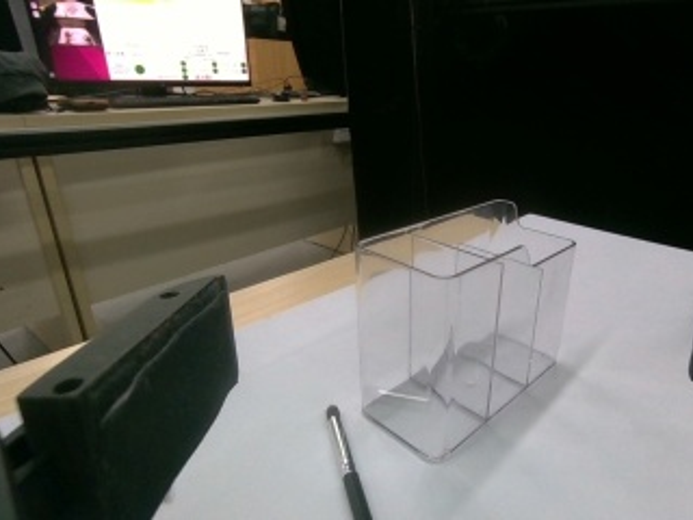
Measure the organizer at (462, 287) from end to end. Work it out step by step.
Real size ~ 12.8 cm
Endpoints: (464, 212), (470, 435)
Size in the image = sqrt((470 - 464)**2 + (435 - 212)**2) = 223 px
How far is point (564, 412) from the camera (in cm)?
26.8
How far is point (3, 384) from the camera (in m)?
0.31
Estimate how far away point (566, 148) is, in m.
1.09
